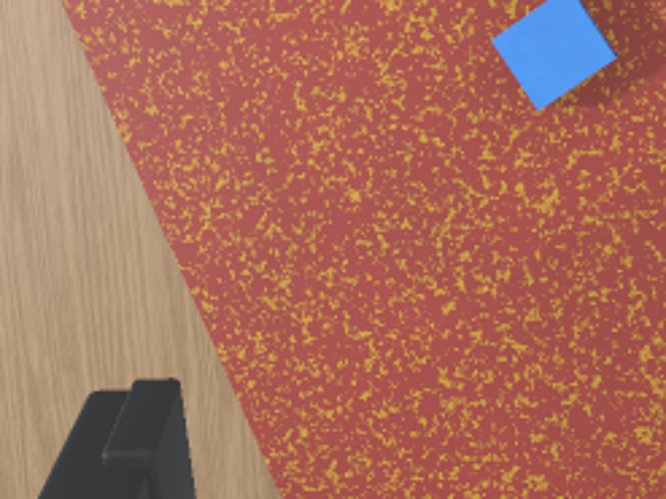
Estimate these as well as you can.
What is the distance between the camera and the block seen at (554, 47)?
(A) 60.8 centimeters (B) 20.8 centimeters (C) 12.1 centimeters (D) 35.5 centimeters
=> D
Find the depth of the surface at (322, 6).
(A) 20.0 centimeters (B) 5.2 centimeters (C) 10.2 centimeters (D) 39.1 centimeters
=> D
From this vantage point, how far off is the surface at (572, 427)?
(A) 39.9 centimeters (B) 82.1 centimeters
=> A
Say the depth of the surface at (146, 49).
(A) 14.1 centimeters (B) 41.1 centimeters (C) 20.1 centimeters (D) 28.8 centimeters
=> B
From this vantage point, how far off is the surface at (368, 93)?
(A) 26.9 centimeters (B) 39.3 centimeters (C) 18.4 centimeters
=> B
Depth estimate for the surface at (389, 378), please.
(A) 41.3 centimeters (B) 14.8 centimeters (C) 29.3 centimeters (D) 20.8 centimeters
=> A
Give the depth of the surface at (44, 457) relative to the camera.
(A) 84.0 centimeters (B) 46.1 centimeters
=> B
what is distance of the surface at (25, 449) to the camera
(A) 9.5 centimeters (B) 16.1 centimeters (C) 46.3 centimeters (D) 27.3 centimeters
=> C
